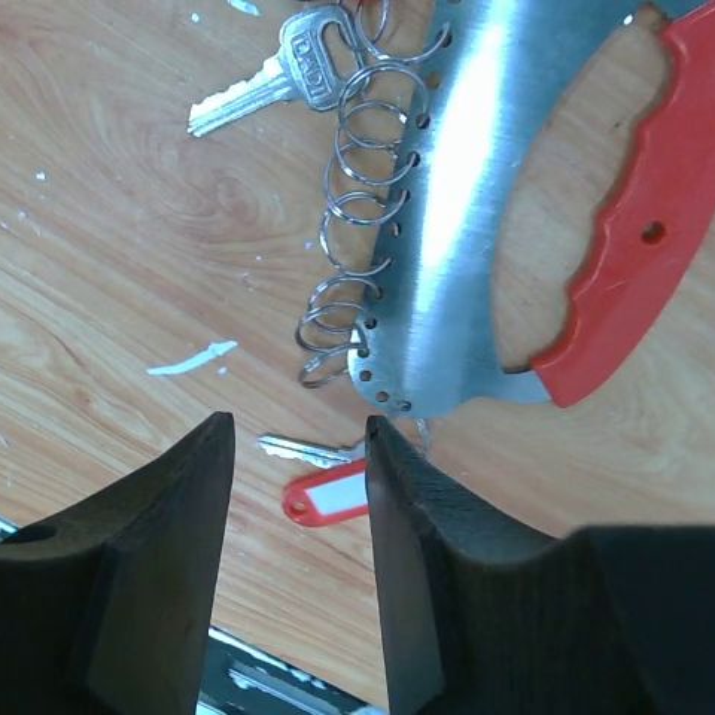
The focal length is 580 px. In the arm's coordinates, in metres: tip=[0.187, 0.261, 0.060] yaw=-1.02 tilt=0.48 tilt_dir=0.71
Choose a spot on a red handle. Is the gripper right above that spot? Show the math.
Red handle: pixel (653, 224)
Where the gripper would land: (315, 358)
Offset right in the picture: about 0.097 m
Offset up in the picture: about 0.047 m
Picture right, in the arm's axes = (cos(yaw), sin(yaw)) = (cos(-1.02), sin(-1.02)) = (0.523, -0.852)
Picture up, in the arm's axes = (-sin(yaw), cos(yaw)) = (0.852, 0.523)
Move = offset right * picture right + offset up * picture up = 0.097 * (0.523, -0.852) + 0.047 * (0.852, 0.523) = (0.091, -0.058) m
Goal = tip + move = (0.187, 0.261) + (0.091, -0.058) = (0.278, 0.203) m
Distance to move = sqrt(0.091^2 + (-0.058)^2) = 0.108 m
Lined up (within 0.02 m)? 0.108 >= 0.02, so no
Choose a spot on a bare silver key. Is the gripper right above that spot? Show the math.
Bare silver key: pixel (319, 455)
Where the gripper would land: (315, 358)
Offset right in the picture: about 0.002 m
Offset up in the picture: about -0.037 m
Picture right, in the arm's axes = (cos(yaw), sin(yaw)) = (cos(-1.02), sin(-1.02)) = (0.523, -0.852)
Picture up, in the arm's axes = (-sin(yaw), cos(yaw)) = (0.852, 0.523)
Move = offset right * picture right + offset up * picture up = 0.002 * (0.523, -0.852) + (-0.037) * (0.852, 0.523) = (-0.030, -0.021) m
Goal = tip + move = (0.187, 0.261) + (-0.030, -0.021) = (0.157, 0.240) m
Distance to move = sqrt((-0.030)^2 + (-0.021)^2) = 0.037 m
Lined up (within 0.02 m)? 0.037 >= 0.02, so no
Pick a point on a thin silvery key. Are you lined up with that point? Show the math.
Thin silvery key: pixel (300, 73)
Where the gripper would land: (315, 358)
Offset right in the picture: about -0.004 m
Offset up in the picture: about 0.086 m
Picture right, in the arm's axes = (cos(yaw), sin(yaw)) = (cos(-1.02), sin(-1.02)) = (0.523, -0.852)
Picture up, in the arm's axes = (-sin(yaw), cos(yaw)) = (0.852, 0.523)
Move = offset right * picture right + offset up * picture up = -0.004 * (0.523, -0.852) + 0.086 * (0.852, 0.523) = (0.071, 0.048) m
Goal = tip + move = (0.187, 0.261) + (0.071, 0.048) = (0.258, 0.309) m
Distance to move = sqrt(0.071^2 + 0.048^2) = 0.086 m
Lined up (within 0.02 m)? 0.086 >= 0.02, so no
